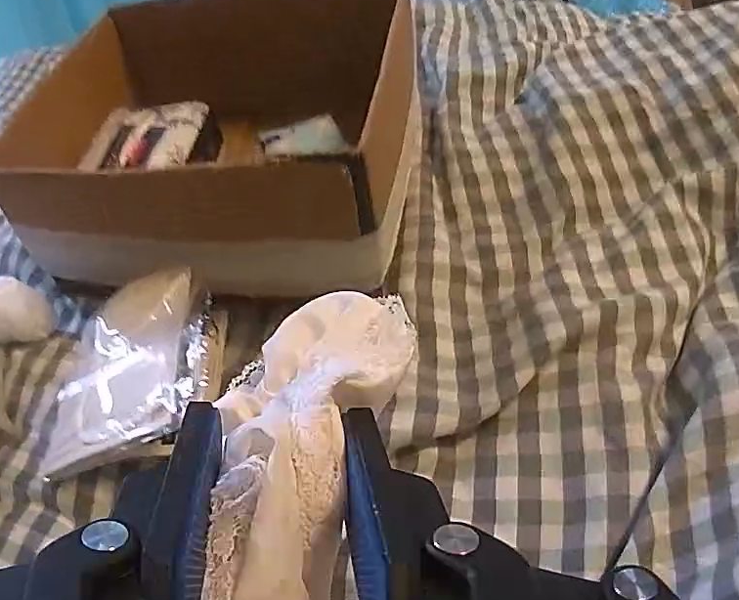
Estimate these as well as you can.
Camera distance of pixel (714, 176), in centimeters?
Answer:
30.6 cm
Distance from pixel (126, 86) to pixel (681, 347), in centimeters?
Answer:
40.5 cm
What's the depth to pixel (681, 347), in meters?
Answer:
0.262 m
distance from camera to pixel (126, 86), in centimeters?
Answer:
40.7 cm
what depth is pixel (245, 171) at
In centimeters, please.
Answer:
24.5 cm
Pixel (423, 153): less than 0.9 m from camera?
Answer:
yes
